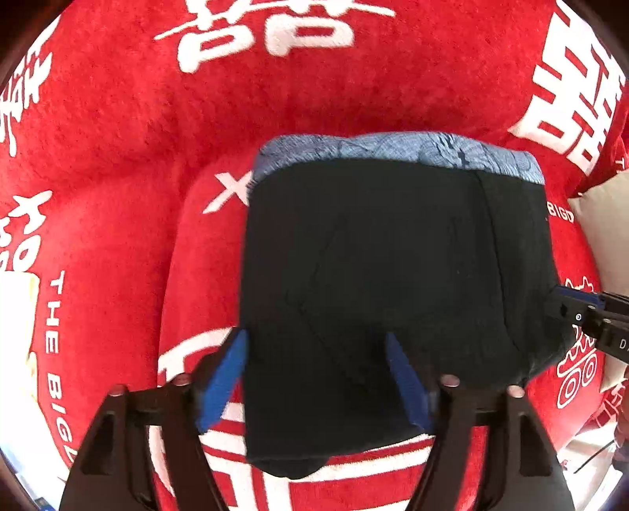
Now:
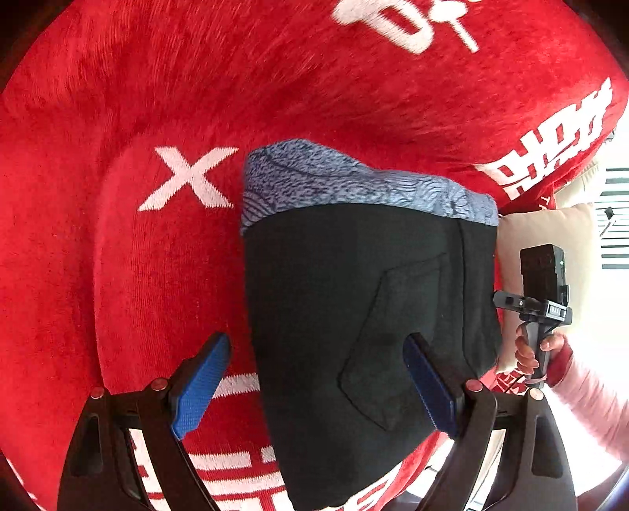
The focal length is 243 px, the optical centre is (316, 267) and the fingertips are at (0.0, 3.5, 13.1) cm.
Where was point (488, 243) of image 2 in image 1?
[533, 202]
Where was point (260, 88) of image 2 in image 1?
[282, 116]
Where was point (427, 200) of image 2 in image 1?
[402, 149]
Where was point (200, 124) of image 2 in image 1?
[243, 153]
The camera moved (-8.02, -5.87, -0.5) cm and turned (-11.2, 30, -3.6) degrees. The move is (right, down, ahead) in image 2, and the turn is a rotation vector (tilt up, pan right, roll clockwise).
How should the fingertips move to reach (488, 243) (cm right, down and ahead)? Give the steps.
Match in image 1: (533, 202)
Lens distortion: too large to triangulate
Depth by eye ≈ 20.2 cm
Right of the camera ≈ 17.6 cm
Down from the camera ≈ -2.4 cm
Offset = (right, down, depth) - fingertips = (17.6, -2.4, 20.2) - (0.0, 3.5, 13.1) = (17.6, -5.9, 7.1) cm
Between the fingers? no
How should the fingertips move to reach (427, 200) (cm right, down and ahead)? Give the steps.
Match in image 1: (402, 149)
Lens distortion: large, but it mostly cancels out here
Corrected for the turn = (402, 149) rotated by (11.2, -30, 3.6) degrees = (282, 94)
Parallax in x = 282 - 427 = -145 px
Pixels from centre = 282 - 316 = -34 px
Depth = (focal length × move right - pixels from centre × move ahead) / parallax = (243 × (-8.02) - (-34) × (-0.5)) / (-145) = (-1948.86 - 17) / (-145) = -1965.86 / (-145) = 13.6 cm
Right of the camera ≈ 6.9 cm
Down from the camera ≈ -4.1 cm
Offset = (right, down, depth) - fingertips = (6.9, -4.1, 13.6) - (0.0, 3.5, 13.1) = (6.9, -7.6, 0.5) cm
Between the fingers? no
